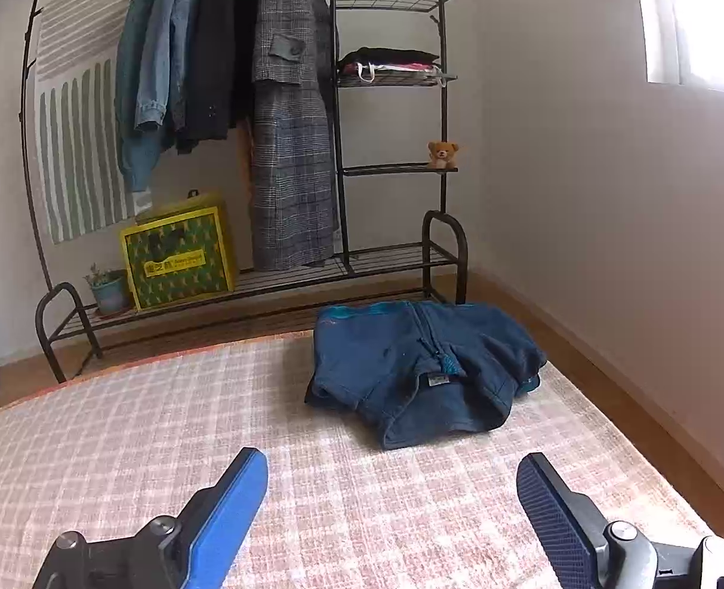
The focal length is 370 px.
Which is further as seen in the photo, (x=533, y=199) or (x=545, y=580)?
(x=533, y=199)

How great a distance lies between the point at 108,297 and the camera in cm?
99.9

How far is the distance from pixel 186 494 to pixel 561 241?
129.6cm

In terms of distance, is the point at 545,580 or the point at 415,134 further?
the point at 415,134

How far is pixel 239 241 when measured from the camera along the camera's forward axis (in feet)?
4.09

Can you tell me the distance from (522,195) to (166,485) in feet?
4.78

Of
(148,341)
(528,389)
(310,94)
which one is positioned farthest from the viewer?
(148,341)

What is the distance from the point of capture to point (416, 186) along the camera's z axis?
1.47 meters

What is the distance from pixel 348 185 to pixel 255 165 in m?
0.59

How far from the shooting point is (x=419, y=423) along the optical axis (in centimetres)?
39.6

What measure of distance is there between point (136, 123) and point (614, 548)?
3.074 ft

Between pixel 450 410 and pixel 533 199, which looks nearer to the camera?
pixel 450 410

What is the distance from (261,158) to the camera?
845 mm

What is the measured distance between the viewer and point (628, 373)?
88.8 cm

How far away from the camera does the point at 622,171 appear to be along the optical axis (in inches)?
33.03

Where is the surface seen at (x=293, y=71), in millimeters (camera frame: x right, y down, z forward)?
(-167, -531, 741)

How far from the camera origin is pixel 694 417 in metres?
0.63

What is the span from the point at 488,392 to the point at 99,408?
0.61 meters

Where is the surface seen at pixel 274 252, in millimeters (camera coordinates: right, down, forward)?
(-225, -112, 925)

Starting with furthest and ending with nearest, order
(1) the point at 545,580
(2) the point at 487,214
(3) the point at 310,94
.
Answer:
(2) the point at 487,214 → (3) the point at 310,94 → (1) the point at 545,580

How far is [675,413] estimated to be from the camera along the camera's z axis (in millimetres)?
699

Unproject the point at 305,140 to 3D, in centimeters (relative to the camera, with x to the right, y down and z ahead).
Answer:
(-15.0, -40.8, 89.7)

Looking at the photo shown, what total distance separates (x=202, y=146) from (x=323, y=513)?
1.24 meters
